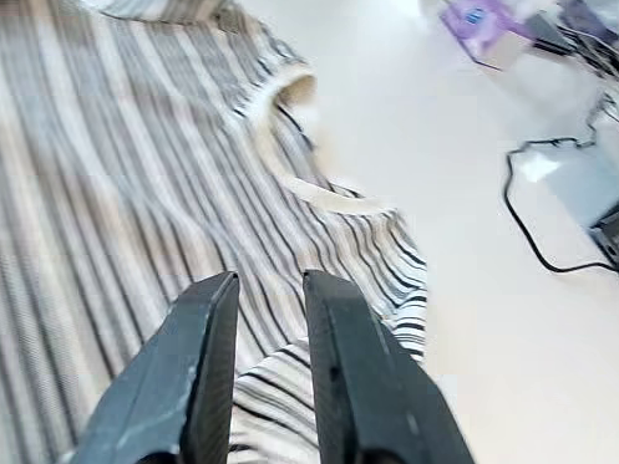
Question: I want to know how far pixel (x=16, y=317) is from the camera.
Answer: ~15.0 cm

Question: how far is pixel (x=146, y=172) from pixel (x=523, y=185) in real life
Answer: ~39.1 cm

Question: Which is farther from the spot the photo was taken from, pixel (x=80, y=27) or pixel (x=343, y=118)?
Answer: Pixel (x=343, y=118)

